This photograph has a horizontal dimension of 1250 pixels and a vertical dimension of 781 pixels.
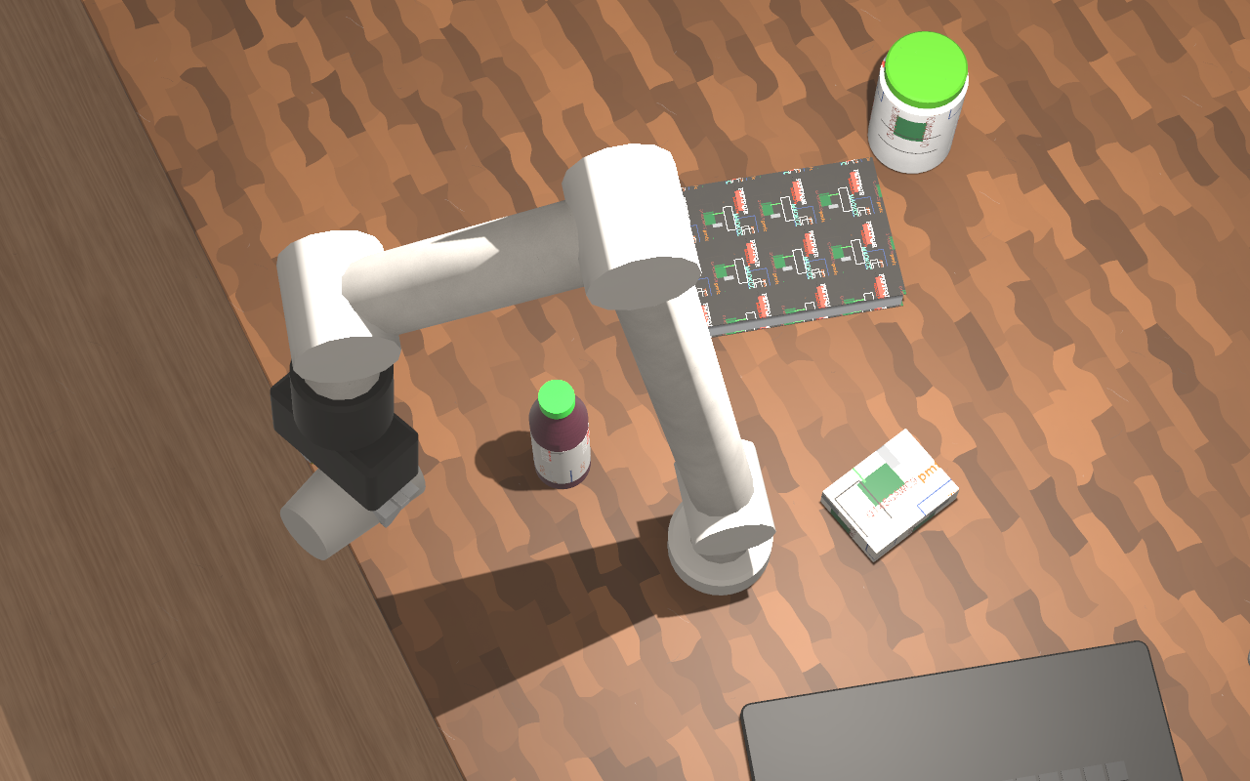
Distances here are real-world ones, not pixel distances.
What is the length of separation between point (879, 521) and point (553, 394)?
31.4 centimetres

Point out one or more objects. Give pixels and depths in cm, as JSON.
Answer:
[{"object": "book", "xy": [793, 247], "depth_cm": 198.1}, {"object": "jar", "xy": [918, 102], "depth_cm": 191.7}]

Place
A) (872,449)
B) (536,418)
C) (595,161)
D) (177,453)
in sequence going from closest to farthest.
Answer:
(595,161), (536,418), (872,449), (177,453)

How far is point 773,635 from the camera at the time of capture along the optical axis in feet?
6.138

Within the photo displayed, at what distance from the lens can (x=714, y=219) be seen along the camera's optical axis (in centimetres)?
199.2

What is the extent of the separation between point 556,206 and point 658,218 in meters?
0.073

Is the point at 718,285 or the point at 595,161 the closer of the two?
the point at 595,161

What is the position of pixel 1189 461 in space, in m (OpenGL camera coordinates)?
(0.501, -0.063, -1.929)

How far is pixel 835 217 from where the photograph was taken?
199.2cm

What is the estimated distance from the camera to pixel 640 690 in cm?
185.3

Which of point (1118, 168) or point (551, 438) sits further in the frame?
point (1118, 168)

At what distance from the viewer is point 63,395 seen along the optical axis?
2.967m

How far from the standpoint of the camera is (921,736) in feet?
5.987

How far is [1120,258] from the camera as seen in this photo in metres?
2.004

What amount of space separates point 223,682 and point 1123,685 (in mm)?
1362

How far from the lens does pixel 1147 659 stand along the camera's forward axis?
184.9 centimetres

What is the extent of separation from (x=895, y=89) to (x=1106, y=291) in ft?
0.908

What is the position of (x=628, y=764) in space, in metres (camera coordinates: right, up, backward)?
(0.003, -0.315, -1.829)
